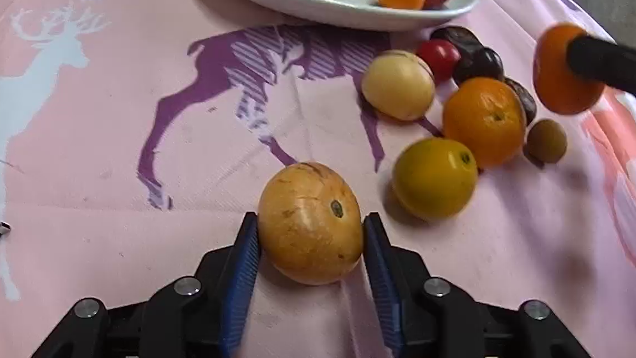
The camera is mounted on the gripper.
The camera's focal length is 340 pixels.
Which direction, right or left, would a robot push the tan passion fruit at (309, 222) to get it to the red tomato at (438, 56)?
right
In camera depth, does carrying the tan passion fruit at (309, 222) to the red tomato at (438, 56) take it farther from the lens or closer to the lens?
farther
Can you tell me if the tan passion fruit at (309, 222) is too wide for a gripper that opens to 17 mm? Yes or no?
Yes.
Is the width of the pale fruit at (398, 85) larger than 68 mm? Yes or no?
No.
left or right: which way does the yellow citrus go to reach the tan passion fruit at (309, 222)?
left
